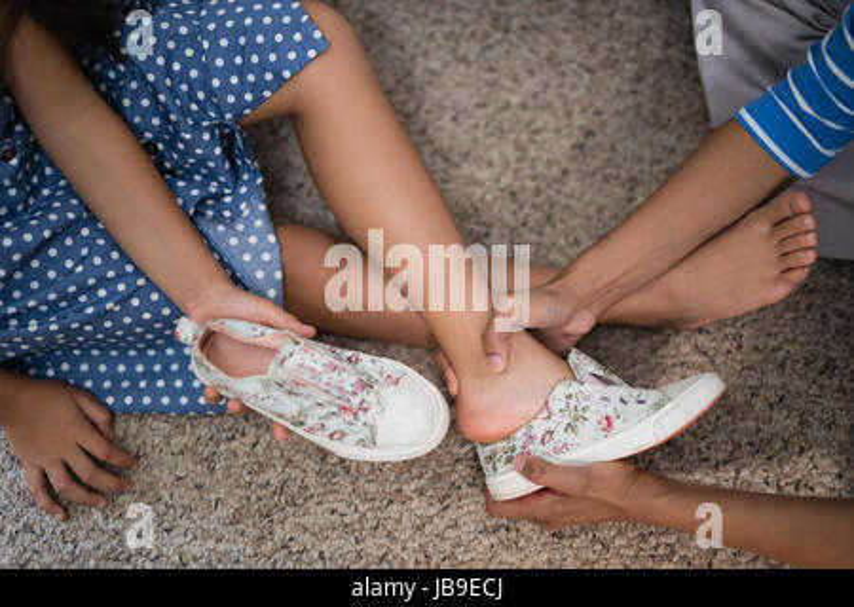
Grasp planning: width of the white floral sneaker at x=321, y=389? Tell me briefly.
Best guess: 7.3cm.
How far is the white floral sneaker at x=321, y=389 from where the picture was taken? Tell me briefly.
Roughly 80.2cm.
